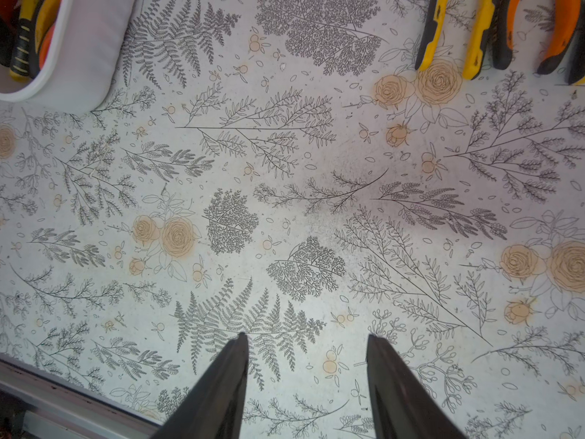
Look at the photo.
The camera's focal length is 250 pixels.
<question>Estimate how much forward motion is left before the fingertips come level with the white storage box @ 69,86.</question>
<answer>19.5 centimeters</answer>
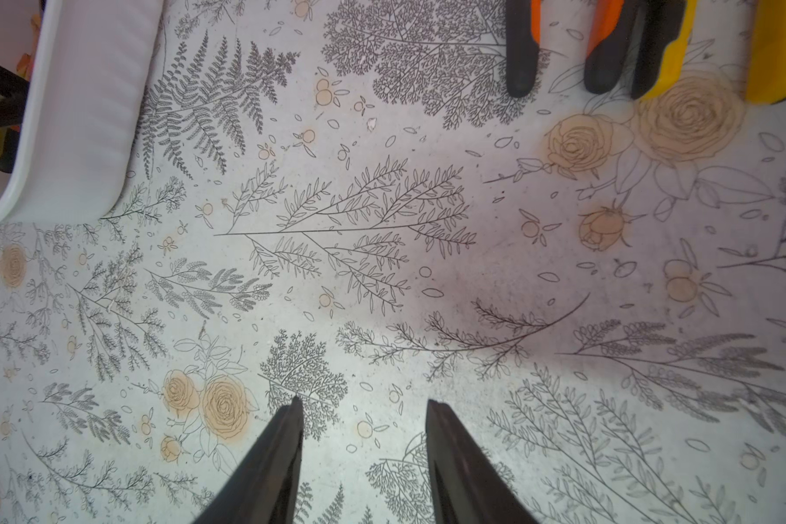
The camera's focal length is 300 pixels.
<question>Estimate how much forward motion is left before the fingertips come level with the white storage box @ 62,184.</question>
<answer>12.0 centimeters</answer>
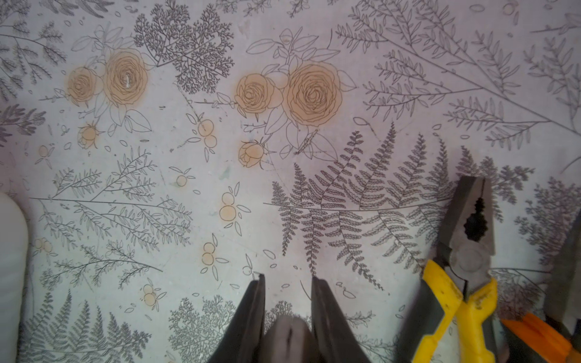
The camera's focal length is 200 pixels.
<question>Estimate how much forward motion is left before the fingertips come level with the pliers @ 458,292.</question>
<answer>1.4 centimeters</answer>
